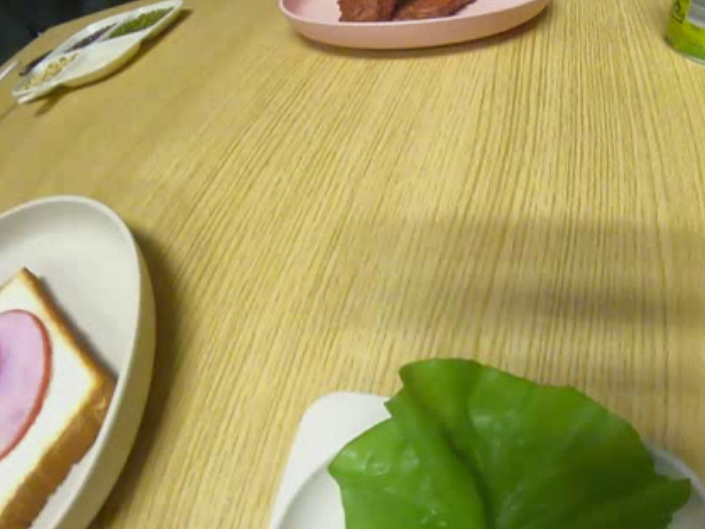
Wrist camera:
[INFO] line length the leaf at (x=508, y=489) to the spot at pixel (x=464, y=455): 1.6 centimeters
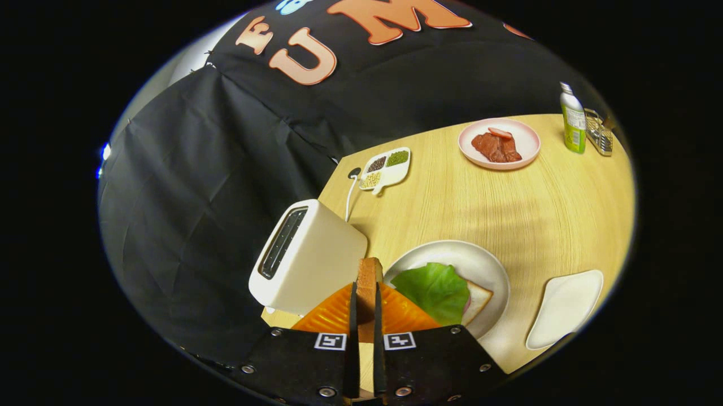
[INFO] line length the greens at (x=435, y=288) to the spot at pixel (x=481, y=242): 11.3 centimeters
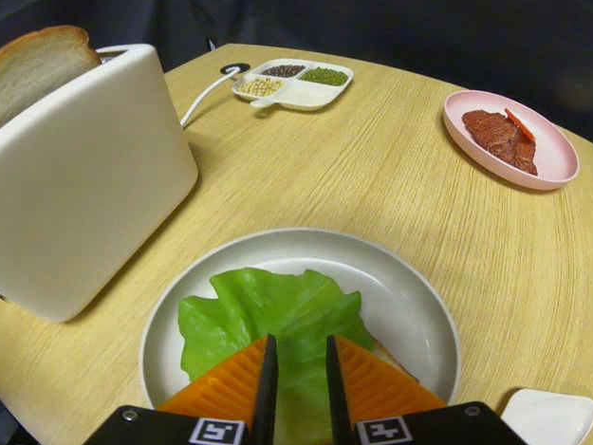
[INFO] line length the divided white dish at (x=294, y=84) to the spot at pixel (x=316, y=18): 40.0 centimeters
